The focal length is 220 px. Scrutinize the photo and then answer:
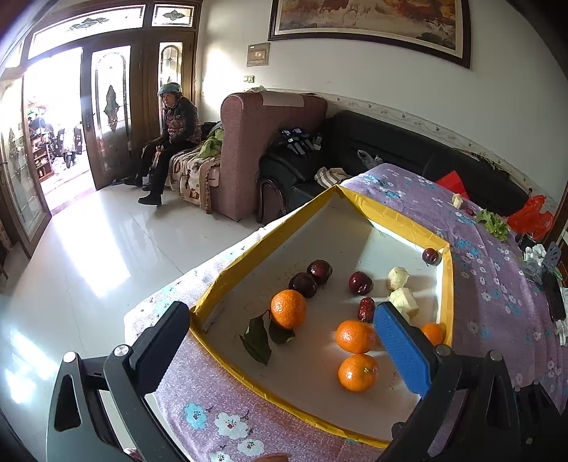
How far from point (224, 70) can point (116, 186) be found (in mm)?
1920

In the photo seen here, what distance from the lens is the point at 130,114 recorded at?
6.069 ft

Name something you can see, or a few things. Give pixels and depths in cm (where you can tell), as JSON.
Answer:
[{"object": "red date", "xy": [366, 308], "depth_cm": 20.1}, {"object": "person", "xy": [176, 135], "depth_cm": 169.2}, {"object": "red bag", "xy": [533, 215]}]

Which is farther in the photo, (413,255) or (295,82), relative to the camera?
(295,82)

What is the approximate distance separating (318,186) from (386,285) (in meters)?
1.060

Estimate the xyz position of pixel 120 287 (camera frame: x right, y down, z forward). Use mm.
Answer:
(-962, 287, 1009)

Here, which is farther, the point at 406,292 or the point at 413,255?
the point at 413,255

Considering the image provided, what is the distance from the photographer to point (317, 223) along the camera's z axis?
32.6cm

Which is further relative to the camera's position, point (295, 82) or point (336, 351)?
point (295, 82)

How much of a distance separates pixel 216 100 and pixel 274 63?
1.044 meters

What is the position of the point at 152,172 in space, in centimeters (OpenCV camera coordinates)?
(-124.9, -64.0, 175.2)

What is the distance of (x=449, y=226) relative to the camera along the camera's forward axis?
40.7 cm

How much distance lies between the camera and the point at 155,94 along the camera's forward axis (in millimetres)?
1955

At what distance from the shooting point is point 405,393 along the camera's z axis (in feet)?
0.474

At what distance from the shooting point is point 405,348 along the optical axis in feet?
0.230

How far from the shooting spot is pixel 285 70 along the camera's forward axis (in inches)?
65.86

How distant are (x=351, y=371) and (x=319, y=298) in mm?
94

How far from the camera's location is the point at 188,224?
1.515 metres
